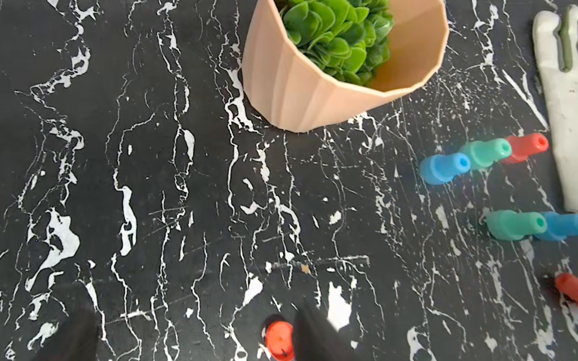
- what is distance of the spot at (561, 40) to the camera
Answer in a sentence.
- In camera coordinates, the spot at (561, 40) has a depth of 50.3 centimeters.
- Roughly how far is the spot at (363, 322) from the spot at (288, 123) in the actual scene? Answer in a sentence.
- Measured in 3D, the distance from the spot at (363, 322) to the spot at (288, 123) is 16.8 centimeters.
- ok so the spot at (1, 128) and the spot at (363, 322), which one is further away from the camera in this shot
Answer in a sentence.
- Out of the spot at (1, 128) and the spot at (363, 322), the one further from the camera is the spot at (363, 322).
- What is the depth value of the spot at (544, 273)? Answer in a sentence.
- Seen from the camera, the spot at (544, 273) lies at a depth of 42.0 centimeters.
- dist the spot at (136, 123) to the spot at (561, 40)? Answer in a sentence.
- The Euclidean distance from the spot at (136, 123) to the spot at (561, 40) measures 51.8 centimeters.
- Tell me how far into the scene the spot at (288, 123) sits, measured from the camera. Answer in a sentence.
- The camera is separated from the spot at (288, 123) by 31.2 centimeters.
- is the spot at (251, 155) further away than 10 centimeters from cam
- Yes.
